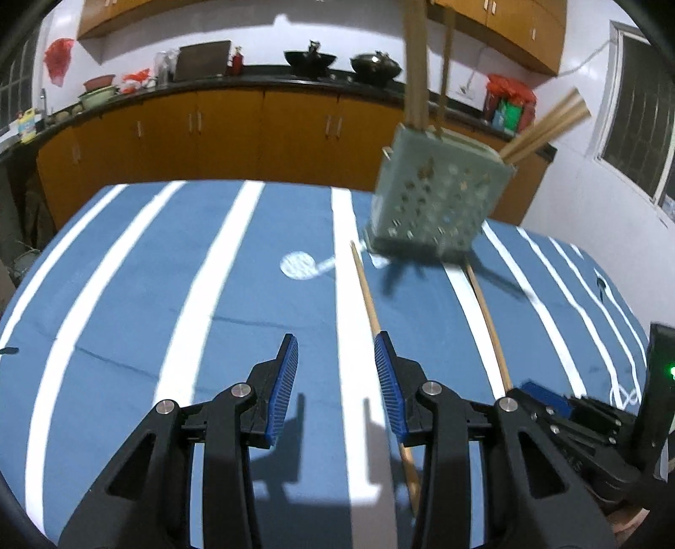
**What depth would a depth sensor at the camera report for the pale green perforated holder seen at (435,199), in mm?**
243mm

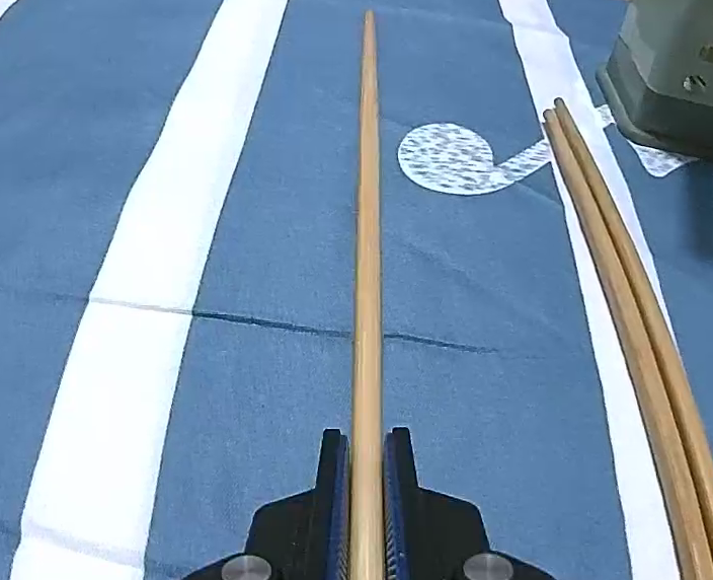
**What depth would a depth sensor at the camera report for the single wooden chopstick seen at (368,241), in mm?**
165mm

